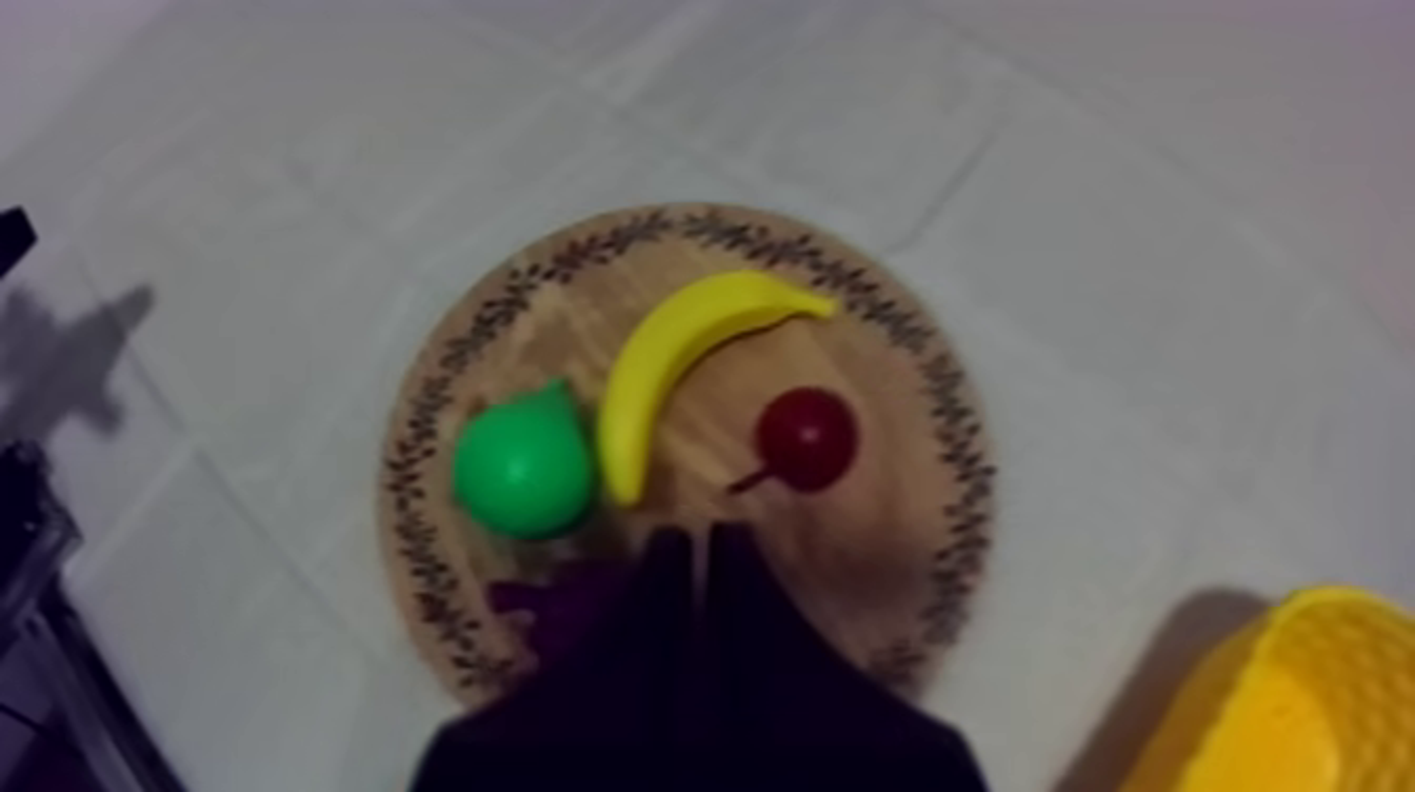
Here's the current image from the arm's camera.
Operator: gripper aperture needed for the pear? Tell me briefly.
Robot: Looks like 2.6 inches.
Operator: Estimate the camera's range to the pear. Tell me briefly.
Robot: It's 13.8 inches away.
